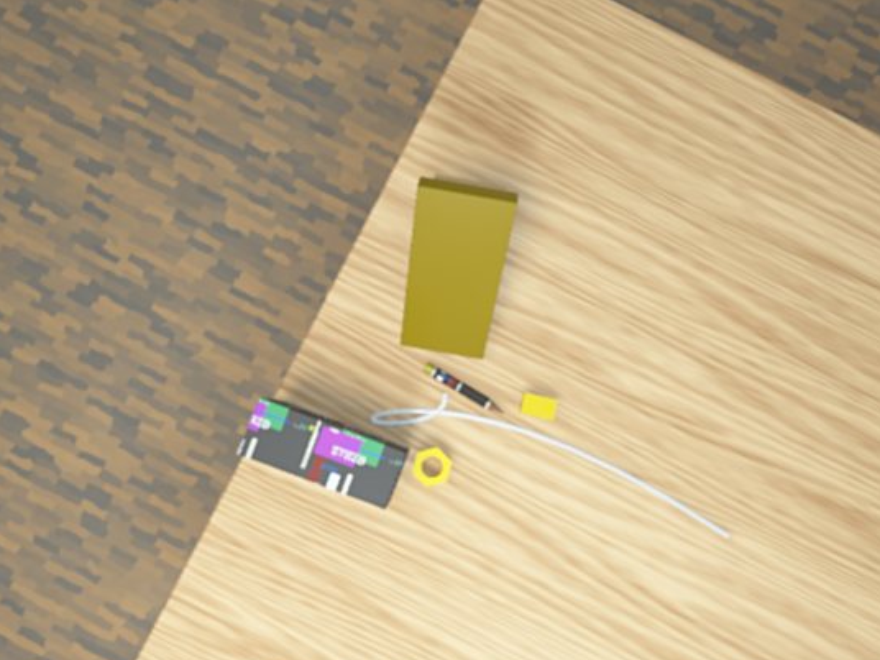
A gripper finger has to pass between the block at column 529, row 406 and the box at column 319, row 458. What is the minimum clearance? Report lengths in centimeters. 10.7 cm.
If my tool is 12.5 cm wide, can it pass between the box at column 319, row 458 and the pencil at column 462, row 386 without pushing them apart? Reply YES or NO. NO.
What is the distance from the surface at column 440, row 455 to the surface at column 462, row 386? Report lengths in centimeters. 6.7 cm.
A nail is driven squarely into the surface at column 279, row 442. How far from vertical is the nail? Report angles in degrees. 0 deg.
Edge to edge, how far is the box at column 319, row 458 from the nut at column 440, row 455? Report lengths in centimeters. 0.8 cm.
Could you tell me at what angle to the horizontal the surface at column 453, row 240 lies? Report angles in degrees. 45 deg.
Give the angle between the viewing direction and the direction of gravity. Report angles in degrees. 7 deg.
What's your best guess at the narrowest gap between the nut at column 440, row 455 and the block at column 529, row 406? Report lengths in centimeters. 7.8 cm.
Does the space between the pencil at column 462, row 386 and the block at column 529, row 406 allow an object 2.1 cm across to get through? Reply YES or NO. NO.
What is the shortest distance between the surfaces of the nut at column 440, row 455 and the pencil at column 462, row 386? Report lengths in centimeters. 5.3 cm.
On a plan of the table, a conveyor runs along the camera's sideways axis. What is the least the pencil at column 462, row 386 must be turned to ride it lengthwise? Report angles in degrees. 31 deg.
